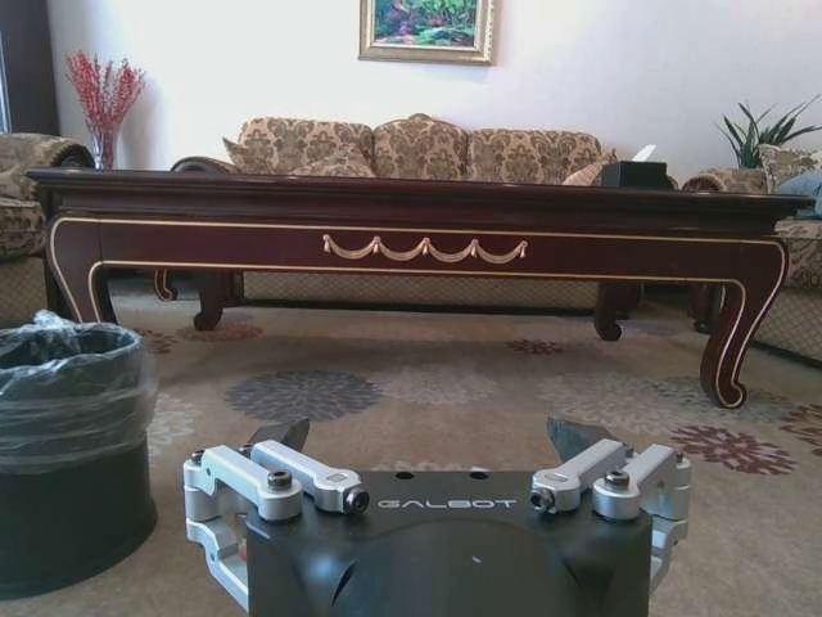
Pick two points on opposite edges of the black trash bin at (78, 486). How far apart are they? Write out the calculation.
True span ≈ 33.1 cm
Endpoints: (78, 324), (78, 580)
Span in pixels = 580 − 324 = 256 px
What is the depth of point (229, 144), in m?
2.354
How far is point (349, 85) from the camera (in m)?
3.029
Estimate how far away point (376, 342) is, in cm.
175.9
